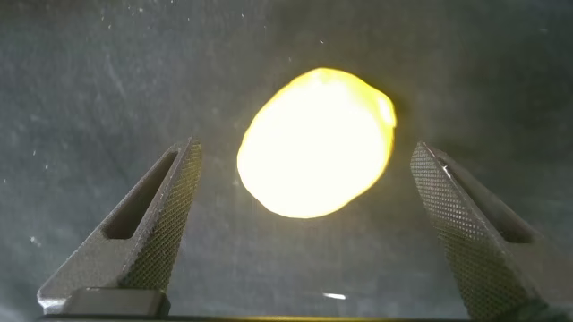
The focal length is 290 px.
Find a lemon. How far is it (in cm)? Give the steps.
Position in the image: (315, 142)
Endpoints: (261, 202), (375, 88)
Apparent span = sqrt((375 - 261)^2 + (202 - 88)^2) = 161 px
Actual span ≈ 7.5 cm
Depth = focal length * actual span / apparent span = 290 * 7.5 / 161 = 13.5 cm
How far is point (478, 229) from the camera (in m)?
0.083
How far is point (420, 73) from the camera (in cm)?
14.4
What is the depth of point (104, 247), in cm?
7.6
